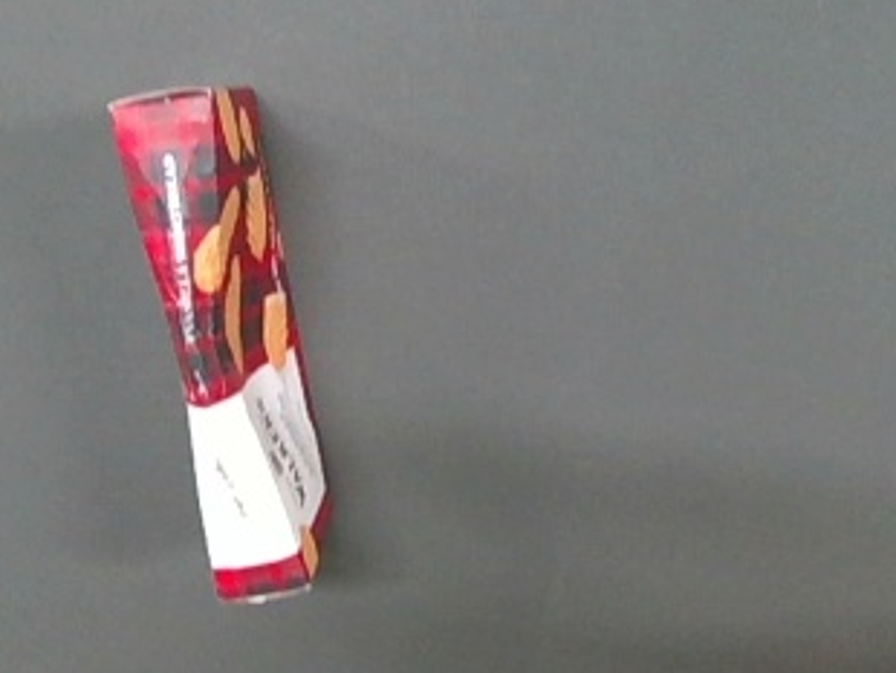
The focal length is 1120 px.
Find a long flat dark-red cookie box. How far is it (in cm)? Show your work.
Position in the image: (232, 342)
Edges: (179, 90), (281, 597)
Apparent span = √((281 − 179)² + (597 − 90)²) = 517 px
True span ≈ 21.2 cm
Depth = focal length × true span / apparent span = 1120 × 21.2 / 517 = 45.9 cm
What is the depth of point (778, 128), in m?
0.510
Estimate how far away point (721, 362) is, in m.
0.544
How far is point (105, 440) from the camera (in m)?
0.576
